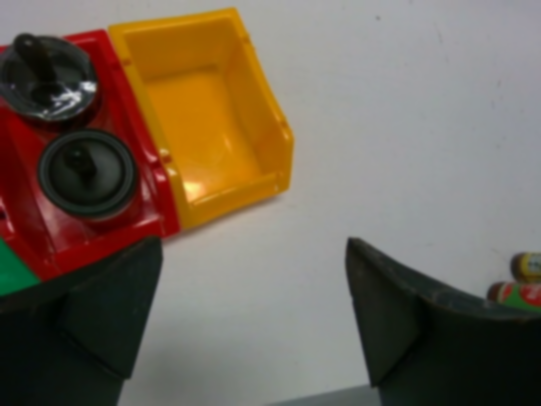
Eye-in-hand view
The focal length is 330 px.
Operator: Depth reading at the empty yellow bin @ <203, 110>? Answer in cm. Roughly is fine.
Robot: The empty yellow bin @ <203, 110> sits about 37 centimeters away.
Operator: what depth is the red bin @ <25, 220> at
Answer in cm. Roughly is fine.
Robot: That's 26 centimeters.
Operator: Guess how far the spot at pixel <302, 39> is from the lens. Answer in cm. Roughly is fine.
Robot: Around 42 centimeters.
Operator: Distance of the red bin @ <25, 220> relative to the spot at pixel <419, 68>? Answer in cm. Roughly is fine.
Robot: approx 51 centimeters
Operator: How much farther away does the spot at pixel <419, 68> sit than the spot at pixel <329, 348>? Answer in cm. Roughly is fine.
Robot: 11 centimeters.
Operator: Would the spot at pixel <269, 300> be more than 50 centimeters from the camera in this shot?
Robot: no
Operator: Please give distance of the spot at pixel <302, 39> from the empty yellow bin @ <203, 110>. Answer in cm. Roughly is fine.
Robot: Best guess: 17 centimeters.
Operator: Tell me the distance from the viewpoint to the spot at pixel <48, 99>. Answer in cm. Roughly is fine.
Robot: Estimated at 22 centimeters.
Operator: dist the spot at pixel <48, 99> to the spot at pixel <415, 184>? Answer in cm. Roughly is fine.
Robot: ~42 centimeters
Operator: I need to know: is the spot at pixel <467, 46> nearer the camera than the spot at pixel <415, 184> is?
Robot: no
